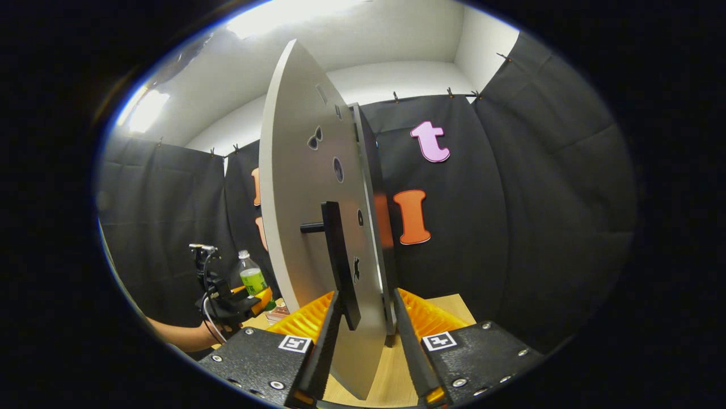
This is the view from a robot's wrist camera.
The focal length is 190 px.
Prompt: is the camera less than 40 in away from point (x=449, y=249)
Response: Yes

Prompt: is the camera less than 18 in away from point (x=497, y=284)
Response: No

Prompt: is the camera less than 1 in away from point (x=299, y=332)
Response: No

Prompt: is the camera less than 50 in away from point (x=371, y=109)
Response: Yes

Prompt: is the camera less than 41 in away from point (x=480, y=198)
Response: Yes

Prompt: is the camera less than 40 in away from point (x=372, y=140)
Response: Yes

